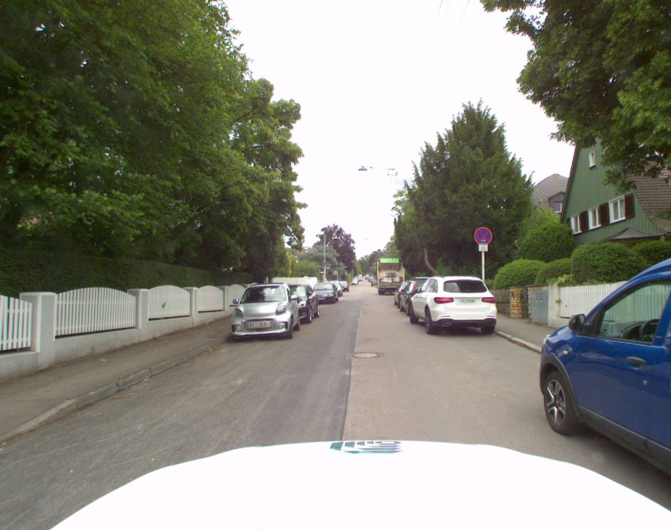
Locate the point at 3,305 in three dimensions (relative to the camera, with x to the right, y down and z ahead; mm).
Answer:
(-5328, 651, 7337)

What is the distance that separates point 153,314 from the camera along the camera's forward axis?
1238 cm

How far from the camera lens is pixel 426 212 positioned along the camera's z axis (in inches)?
1048

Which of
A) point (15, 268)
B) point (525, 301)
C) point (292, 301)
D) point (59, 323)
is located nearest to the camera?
point (15, 268)

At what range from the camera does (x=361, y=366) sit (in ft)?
24.5

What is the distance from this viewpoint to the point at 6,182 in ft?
26.3

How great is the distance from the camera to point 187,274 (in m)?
15.5

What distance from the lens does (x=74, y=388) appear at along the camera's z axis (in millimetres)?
6656

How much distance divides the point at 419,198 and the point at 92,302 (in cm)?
2038

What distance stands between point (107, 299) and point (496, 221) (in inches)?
811

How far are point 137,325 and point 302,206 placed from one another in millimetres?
11611

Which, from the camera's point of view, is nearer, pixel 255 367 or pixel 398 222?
pixel 255 367

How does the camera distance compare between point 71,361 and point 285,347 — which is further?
point 285,347

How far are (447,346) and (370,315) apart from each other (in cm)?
843

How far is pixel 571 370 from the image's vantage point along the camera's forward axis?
3.86 meters

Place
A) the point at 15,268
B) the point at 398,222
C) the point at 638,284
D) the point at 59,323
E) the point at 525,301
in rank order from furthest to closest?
the point at 398,222 → the point at 525,301 → the point at 59,323 → the point at 15,268 → the point at 638,284

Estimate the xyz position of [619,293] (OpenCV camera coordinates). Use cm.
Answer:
(234, 23, 343)

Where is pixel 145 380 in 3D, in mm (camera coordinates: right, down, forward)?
(-3231, 1946, 7602)

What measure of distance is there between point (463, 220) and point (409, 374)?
19.3 meters

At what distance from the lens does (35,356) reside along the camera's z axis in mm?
7880

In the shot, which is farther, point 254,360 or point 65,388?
point 254,360

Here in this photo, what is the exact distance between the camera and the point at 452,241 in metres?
27.4

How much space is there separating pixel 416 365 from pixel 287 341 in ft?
15.3
